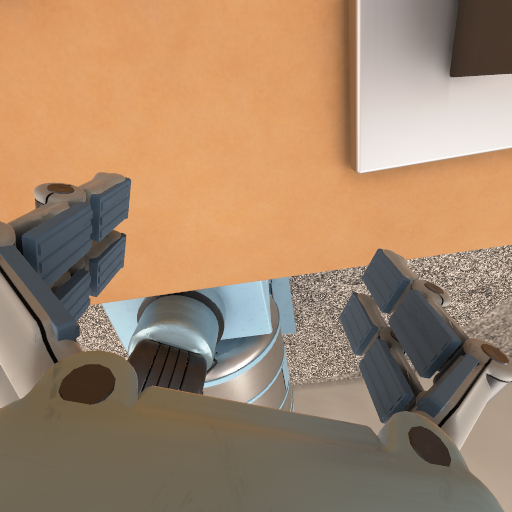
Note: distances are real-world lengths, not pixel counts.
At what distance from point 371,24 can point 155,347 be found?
1.819 feet

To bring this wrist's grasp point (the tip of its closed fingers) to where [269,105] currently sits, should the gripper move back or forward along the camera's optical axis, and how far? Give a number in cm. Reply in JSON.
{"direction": "forward", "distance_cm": 24.8}

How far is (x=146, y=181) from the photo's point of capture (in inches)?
17.62

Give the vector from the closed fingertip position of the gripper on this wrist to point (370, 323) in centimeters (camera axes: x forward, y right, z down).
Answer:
(-1.1, 5.8, 3.1)

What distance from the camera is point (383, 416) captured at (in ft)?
0.37

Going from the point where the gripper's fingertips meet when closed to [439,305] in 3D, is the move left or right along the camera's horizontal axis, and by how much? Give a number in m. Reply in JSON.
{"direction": "right", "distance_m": 0.074}

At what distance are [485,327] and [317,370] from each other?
3.030ft

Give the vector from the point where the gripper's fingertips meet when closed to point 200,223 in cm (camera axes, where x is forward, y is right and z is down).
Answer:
(33.3, -8.8, -5.4)

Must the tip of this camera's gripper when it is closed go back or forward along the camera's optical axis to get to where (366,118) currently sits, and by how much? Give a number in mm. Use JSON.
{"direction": "forward", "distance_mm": 225}

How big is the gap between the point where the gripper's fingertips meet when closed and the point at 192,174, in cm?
33.2

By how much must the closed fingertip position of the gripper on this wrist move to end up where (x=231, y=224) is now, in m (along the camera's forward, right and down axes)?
(0.334, -0.037, -0.052)

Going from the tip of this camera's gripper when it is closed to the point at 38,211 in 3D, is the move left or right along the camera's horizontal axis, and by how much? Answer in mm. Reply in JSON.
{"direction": "left", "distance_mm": 61}

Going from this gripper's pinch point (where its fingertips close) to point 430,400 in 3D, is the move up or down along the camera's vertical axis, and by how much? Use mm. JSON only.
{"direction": "down", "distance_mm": 33}

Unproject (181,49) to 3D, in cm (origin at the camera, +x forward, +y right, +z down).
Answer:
(36.6, -9.3, -25.8)

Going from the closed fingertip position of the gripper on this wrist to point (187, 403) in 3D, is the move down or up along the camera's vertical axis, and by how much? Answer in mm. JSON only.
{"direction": "down", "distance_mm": 26}

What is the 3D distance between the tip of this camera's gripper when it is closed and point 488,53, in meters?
0.33

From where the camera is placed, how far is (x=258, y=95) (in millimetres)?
391

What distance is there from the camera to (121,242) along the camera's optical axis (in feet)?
0.45

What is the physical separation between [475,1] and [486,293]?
1.54 m

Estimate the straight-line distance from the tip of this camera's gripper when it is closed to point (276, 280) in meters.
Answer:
1.08
